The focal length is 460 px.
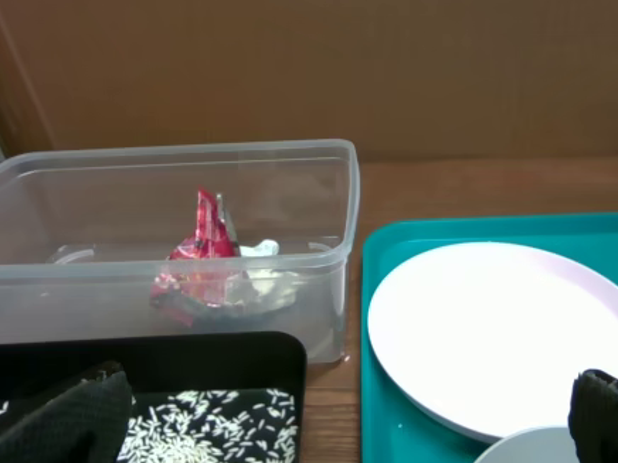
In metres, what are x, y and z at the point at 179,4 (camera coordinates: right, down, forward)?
(-0.152, -0.269, 0.555)

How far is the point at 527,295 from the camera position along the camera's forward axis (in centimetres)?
34.2

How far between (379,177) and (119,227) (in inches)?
11.61

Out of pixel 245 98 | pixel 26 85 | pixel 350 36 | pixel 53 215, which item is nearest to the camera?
pixel 53 215

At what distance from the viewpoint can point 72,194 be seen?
45.7 cm

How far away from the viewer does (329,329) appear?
0.968 feet

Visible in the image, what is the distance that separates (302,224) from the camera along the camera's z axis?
1.479 ft

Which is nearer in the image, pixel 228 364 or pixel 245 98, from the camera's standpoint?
pixel 228 364

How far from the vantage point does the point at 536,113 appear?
54.8cm

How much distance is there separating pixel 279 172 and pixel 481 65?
29.3 cm

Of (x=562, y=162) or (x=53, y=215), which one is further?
(x=562, y=162)

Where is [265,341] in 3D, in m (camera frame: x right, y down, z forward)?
(-0.025, 0.067, 0.282)

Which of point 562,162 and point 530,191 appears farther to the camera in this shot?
point 562,162

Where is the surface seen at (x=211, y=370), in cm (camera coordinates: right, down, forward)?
(-6.0, 8.7, 29.7)

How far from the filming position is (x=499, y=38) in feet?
1.67

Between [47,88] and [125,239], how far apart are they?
1.042ft

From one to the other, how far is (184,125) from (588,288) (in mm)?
526

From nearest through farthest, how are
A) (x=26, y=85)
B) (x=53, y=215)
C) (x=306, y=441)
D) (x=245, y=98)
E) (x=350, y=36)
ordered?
(x=306, y=441), (x=53, y=215), (x=350, y=36), (x=245, y=98), (x=26, y=85)

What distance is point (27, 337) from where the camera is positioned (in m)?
0.32

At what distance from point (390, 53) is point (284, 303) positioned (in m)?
0.38

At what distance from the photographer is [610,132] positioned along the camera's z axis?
54.7 centimetres

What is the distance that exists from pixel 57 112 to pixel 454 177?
0.55 meters

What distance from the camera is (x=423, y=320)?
12.94 inches
